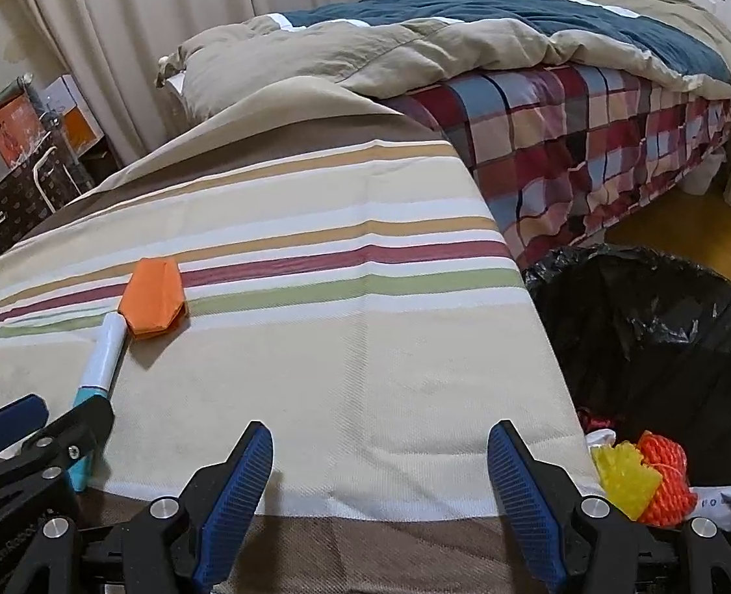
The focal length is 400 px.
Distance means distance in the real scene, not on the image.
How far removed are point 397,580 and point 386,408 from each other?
5.7cm

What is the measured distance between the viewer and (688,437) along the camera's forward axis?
0.761 ft

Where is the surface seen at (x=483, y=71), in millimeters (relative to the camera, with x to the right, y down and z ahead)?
(144, -287, 433)

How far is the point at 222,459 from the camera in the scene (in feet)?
0.42

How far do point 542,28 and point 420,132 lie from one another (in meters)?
0.39

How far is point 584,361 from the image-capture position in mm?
290

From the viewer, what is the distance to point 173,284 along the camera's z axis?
187 millimetres

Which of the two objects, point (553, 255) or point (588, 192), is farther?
point (588, 192)

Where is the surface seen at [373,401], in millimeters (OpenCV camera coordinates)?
(3, 36, 134)

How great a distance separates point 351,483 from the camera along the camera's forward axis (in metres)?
0.11

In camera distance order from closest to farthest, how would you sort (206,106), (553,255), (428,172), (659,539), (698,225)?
(659,539), (428,172), (553,255), (206,106), (698,225)

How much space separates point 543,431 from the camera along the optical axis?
0.377 feet

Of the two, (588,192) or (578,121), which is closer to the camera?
(578,121)

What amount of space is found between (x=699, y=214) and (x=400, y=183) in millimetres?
1522

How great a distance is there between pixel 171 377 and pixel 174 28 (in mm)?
1914

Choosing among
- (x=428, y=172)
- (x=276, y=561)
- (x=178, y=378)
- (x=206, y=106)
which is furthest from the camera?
(x=206, y=106)

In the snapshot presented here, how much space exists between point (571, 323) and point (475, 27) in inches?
14.22

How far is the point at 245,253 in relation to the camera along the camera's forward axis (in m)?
0.21

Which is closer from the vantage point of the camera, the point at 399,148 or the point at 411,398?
the point at 411,398

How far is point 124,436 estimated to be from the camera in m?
0.14

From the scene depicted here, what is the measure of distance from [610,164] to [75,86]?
191.8 cm

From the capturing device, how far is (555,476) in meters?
0.08

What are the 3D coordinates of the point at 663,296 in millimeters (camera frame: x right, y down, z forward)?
(239, -5, 259)
